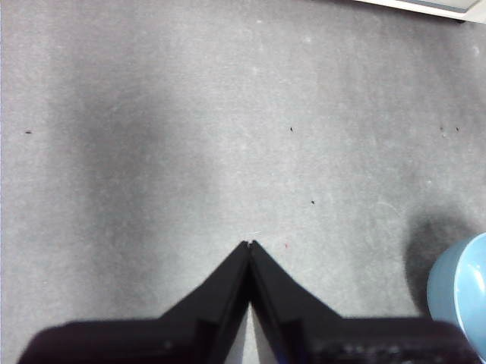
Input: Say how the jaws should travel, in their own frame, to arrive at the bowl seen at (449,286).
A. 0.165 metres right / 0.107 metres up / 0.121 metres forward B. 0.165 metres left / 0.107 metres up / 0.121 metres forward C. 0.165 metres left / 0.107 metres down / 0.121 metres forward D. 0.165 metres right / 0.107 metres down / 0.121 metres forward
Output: D.
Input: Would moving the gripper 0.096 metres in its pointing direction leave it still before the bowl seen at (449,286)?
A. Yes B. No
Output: A.
